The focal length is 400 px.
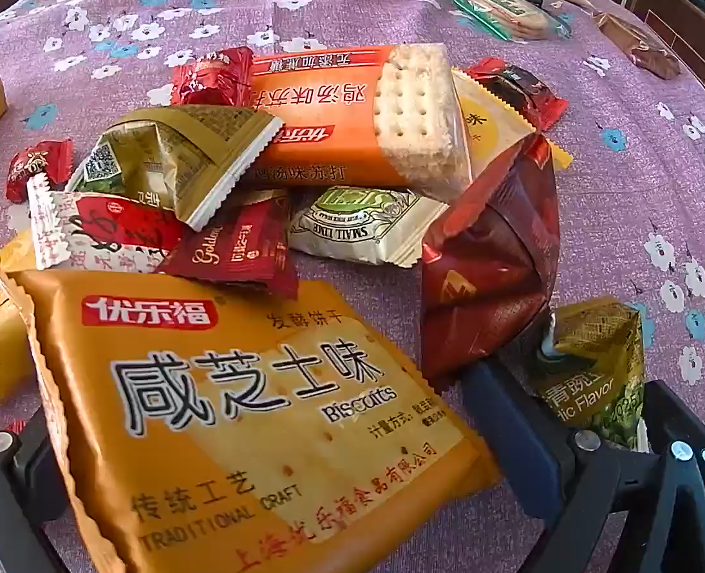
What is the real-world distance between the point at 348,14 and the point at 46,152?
0.700 ft

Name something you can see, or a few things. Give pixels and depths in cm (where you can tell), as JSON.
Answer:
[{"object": "large orange cheese biscuit packet", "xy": [243, 436], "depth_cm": 6.1}, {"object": "orange soda cracker pack", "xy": [364, 115], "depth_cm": 12.3}, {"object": "green pea packet", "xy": [597, 373], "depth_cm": 9.6}, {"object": "purple flowered tablecloth", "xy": [654, 179]}, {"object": "dark red bag", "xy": [493, 262], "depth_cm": 8.0}]

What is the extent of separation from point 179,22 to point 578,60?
31.5 centimetres

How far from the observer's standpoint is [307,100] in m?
0.129

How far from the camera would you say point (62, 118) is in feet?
0.526

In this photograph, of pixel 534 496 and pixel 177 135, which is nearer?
pixel 534 496

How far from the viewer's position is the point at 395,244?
0.117 m

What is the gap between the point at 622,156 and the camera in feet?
0.632

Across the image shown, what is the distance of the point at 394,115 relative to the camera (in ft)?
0.397

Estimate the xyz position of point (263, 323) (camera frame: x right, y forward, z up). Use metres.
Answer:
(-0.019, 0.084, -0.008)

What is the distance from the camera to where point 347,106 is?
0.125 meters

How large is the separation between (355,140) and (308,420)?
8.6cm

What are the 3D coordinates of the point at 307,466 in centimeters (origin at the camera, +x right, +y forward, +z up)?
(-0.7, 6.4, -3.2)

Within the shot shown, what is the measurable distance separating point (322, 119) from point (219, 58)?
46 millimetres

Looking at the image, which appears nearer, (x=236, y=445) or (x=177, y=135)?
(x=236, y=445)

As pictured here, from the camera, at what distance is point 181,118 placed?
102mm

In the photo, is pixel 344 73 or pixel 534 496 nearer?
pixel 534 496

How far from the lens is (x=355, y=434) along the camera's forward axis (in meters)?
0.076
